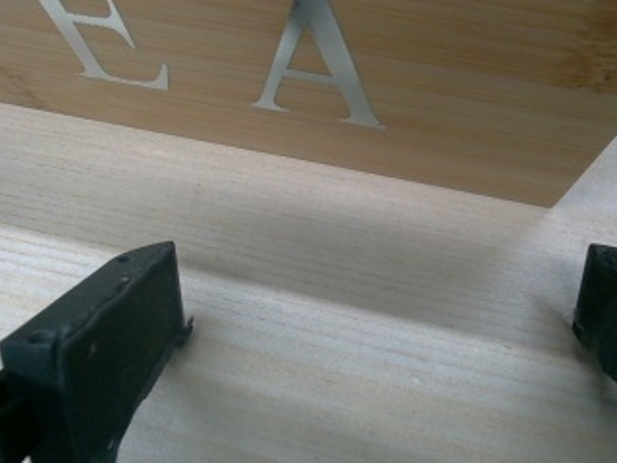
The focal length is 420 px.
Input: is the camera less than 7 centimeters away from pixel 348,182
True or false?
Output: False.
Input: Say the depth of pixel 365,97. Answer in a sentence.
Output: It's about 9.2 centimeters away.
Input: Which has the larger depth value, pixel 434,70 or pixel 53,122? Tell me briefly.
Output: Looks like pixel 53,122.
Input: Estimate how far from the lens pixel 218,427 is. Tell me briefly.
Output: About 9.0 centimeters.
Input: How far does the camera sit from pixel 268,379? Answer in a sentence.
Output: The depth is 9.4 centimeters.
